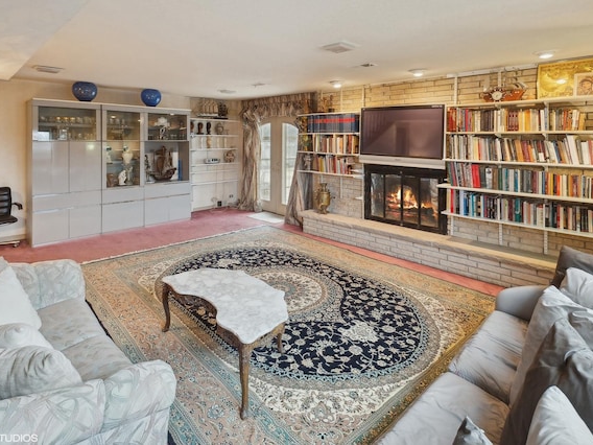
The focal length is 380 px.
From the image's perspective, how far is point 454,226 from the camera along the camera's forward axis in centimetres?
521

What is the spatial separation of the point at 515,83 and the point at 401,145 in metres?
1.52

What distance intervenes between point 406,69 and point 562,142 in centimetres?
190

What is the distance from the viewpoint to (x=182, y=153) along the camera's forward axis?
24.5 feet

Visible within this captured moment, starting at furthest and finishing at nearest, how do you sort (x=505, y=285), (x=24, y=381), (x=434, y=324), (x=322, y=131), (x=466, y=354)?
(x=322, y=131), (x=505, y=285), (x=434, y=324), (x=466, y=354), (x=24, y=381)

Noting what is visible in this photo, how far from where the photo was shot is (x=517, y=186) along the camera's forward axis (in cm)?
443

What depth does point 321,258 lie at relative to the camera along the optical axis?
5.09m

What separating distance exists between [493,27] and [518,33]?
1.12ft

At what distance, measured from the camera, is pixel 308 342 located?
2985 mm

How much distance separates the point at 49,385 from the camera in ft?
4.32

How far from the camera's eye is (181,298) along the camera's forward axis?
2.80 meters

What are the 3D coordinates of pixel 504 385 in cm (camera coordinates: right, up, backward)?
(96, -76, -179)

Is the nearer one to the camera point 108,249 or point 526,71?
point 526,71

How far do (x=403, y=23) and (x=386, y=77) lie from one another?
247 centimetres

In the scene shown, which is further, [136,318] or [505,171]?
[505,171]

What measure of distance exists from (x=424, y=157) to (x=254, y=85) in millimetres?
2826

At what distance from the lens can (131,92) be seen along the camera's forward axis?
672cm

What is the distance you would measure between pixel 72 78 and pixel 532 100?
5.99 m

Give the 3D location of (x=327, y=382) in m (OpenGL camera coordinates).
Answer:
(0.20, -1.04, -2.48)

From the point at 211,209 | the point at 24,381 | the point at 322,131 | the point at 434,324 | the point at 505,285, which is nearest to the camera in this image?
the point at 24,381

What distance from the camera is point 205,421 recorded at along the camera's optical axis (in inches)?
83.0

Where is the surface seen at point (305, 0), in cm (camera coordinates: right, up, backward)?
(6, 144, -247)

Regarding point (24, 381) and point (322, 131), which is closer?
point (24, 381)
